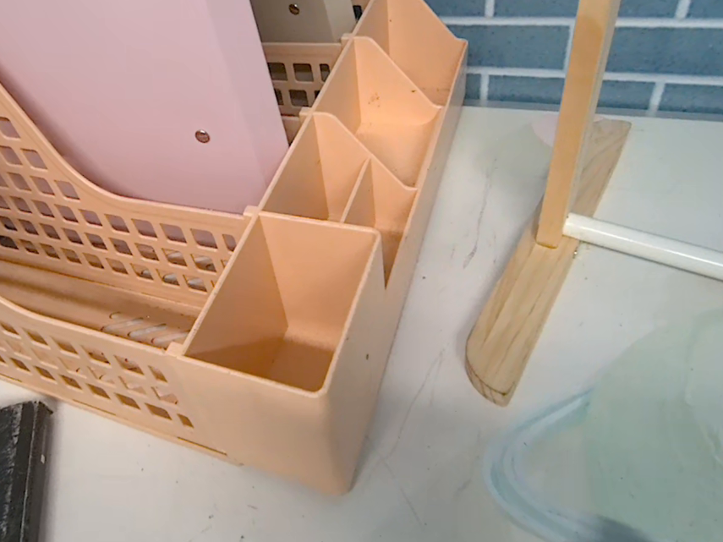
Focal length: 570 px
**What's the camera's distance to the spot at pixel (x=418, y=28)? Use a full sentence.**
Looking through the camera, the spot at pixel (x=418, y=28) is about 44 cm away.

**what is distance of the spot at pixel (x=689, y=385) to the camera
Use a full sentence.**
From the viewpoint of this photo, the spot at pixel (x=689, y=385) is 32 cm away.

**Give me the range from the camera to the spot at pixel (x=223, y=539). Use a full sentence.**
The spot at pixel (x=223, y=539) lies at roughly 28 cm from the camera.

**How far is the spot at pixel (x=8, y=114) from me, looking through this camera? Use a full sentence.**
Measured from the camera, the spot at pixel (x=8, y=114) is 28 cm away.

